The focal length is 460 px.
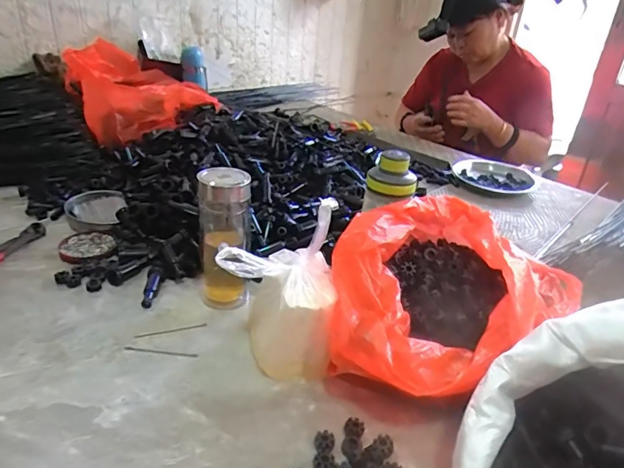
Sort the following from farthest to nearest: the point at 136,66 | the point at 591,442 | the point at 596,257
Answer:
the point at 136,66 → the point at 596,257 → the point at 591,442

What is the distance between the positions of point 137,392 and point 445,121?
117.6 cm

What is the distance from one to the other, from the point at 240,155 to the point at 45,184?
0.37m

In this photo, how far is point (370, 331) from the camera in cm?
44.7

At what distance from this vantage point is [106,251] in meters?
0.71

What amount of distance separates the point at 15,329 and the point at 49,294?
7.1 cm

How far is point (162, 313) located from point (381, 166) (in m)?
0.35

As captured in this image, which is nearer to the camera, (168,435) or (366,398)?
(168,435)

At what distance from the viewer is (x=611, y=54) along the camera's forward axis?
178.2 cm

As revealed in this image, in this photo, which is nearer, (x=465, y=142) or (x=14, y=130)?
(x=14, y=130)

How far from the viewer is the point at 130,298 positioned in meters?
0.62

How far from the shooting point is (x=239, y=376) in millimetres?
513

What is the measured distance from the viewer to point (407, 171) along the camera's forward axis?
0.65 metres

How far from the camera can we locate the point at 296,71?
74.98 inches

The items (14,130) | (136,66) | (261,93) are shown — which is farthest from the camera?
(261,93)

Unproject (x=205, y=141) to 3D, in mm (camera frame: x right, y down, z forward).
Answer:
(-213, -185, 924)

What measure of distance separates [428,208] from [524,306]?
179mm

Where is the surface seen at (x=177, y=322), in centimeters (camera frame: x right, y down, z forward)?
(-17.1, 11.2, 58.7)

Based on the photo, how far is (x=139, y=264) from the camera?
681 millimetres

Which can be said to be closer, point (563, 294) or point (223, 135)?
point (563, 294)

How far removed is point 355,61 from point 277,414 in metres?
1.90

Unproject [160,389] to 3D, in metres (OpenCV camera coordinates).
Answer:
(-0.160, 0.164, 0.490)

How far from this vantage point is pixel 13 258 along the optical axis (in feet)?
2.26
